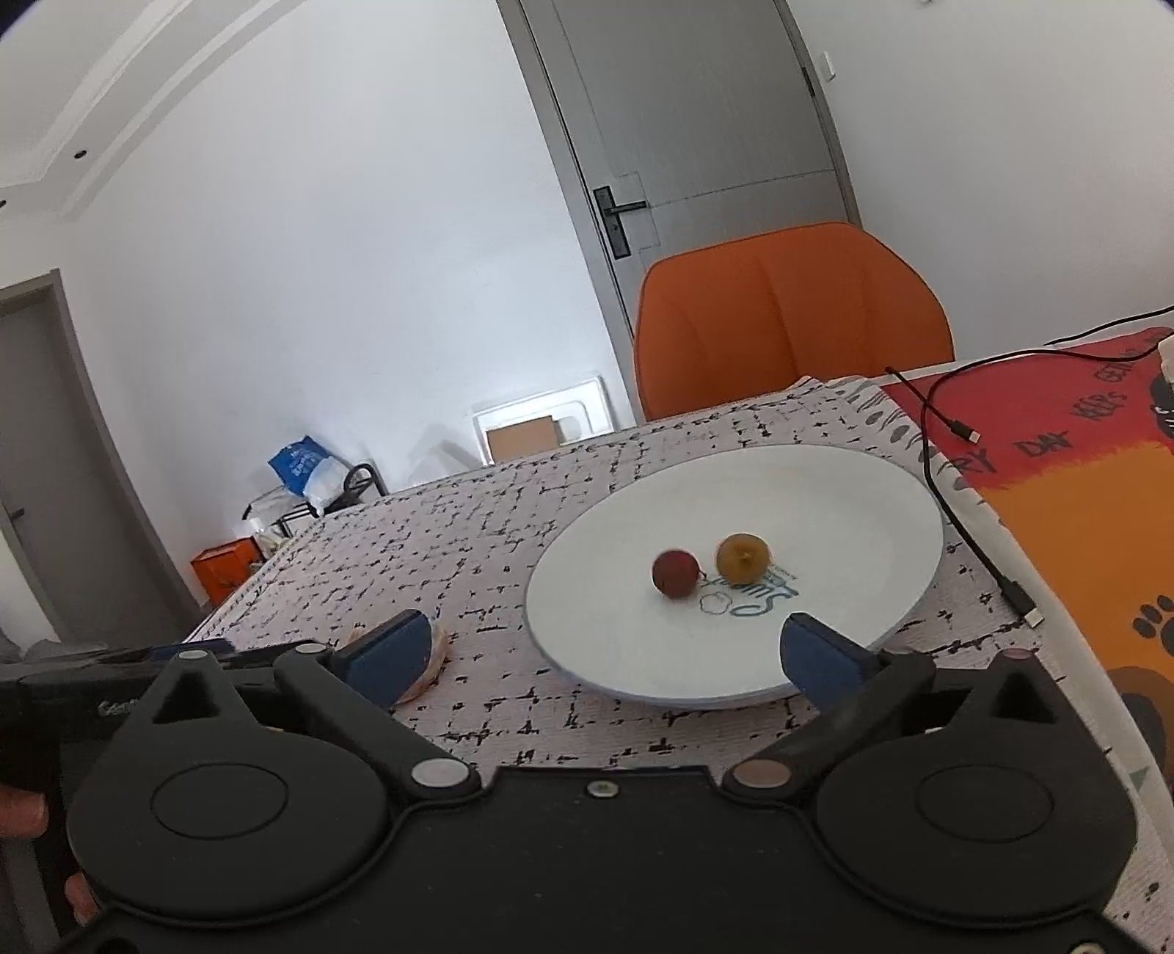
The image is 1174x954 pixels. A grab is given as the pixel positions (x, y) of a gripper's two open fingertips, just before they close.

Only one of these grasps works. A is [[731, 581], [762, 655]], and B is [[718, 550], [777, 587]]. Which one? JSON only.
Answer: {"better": "B", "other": "finger_hits_object"}

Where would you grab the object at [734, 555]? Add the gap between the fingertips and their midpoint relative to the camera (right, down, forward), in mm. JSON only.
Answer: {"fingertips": [[711, 551], [778, 591]], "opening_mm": 56, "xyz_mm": [73, 44, 277]}

